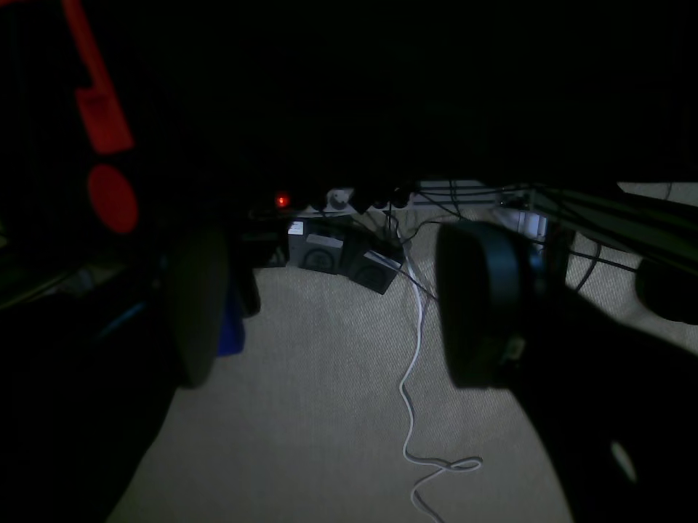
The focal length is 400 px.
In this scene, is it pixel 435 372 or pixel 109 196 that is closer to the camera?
pixel 109 196

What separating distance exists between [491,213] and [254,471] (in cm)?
106.4

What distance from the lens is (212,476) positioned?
1.271 metres

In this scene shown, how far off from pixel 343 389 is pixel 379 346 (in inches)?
6.94

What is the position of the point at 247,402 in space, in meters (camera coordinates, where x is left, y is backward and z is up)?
(0.302, -1.165, -0.420)

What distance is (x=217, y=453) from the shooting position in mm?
1239

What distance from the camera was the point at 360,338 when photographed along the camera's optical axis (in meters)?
1.062

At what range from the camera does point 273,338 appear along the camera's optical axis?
3.557 feet

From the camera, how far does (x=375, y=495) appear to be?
1.240 metres

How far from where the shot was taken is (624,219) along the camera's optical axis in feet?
1.664

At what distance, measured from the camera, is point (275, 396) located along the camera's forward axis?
1.148 meters

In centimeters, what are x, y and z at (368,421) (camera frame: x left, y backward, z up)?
(-5.6, -115.1, -46.9)

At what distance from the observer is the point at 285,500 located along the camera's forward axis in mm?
1276

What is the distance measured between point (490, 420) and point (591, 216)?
762 mm

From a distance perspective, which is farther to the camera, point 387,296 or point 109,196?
point 387,296

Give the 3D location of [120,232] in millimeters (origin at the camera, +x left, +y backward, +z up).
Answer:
(73, -124, 9)

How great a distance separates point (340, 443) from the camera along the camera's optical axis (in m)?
1.184

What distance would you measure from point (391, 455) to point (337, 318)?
483 millimetres

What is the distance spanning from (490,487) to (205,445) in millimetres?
892

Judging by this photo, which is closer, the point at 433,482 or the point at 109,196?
the point at 109,196

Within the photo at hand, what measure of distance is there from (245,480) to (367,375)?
22.74 inches
